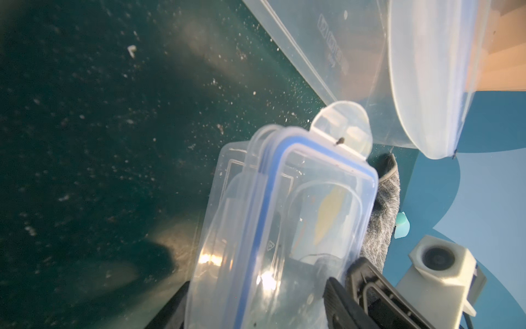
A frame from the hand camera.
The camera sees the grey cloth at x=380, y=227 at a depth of 0.28 meters.
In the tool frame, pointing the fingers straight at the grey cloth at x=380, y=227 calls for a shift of 0.18 meters right and 0.10 meters down.
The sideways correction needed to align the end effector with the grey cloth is 0.18 meters right.
